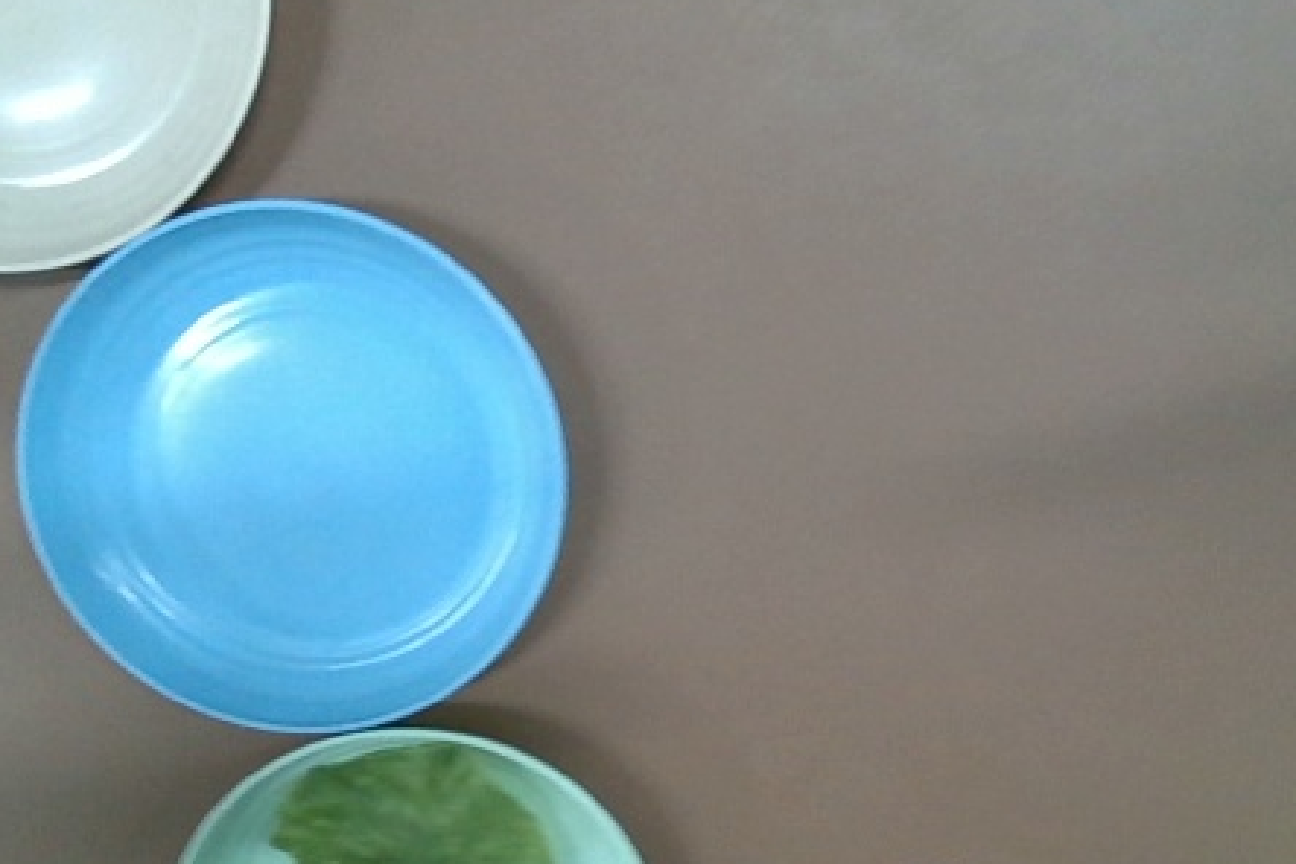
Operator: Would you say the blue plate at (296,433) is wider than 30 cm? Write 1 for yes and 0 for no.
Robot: 0
